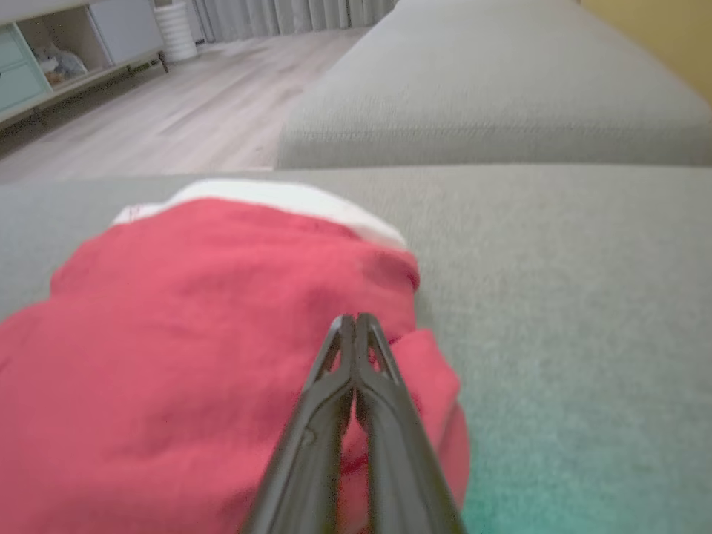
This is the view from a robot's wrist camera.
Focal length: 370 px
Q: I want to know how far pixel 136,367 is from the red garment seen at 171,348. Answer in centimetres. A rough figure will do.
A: 1
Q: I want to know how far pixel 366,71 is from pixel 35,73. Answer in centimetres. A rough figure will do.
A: 208
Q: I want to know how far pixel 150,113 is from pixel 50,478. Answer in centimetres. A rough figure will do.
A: 220
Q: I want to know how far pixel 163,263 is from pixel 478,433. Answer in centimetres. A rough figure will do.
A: 12
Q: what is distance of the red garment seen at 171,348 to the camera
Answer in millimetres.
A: 98
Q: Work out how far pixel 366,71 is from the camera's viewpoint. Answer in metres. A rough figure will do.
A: 0.56
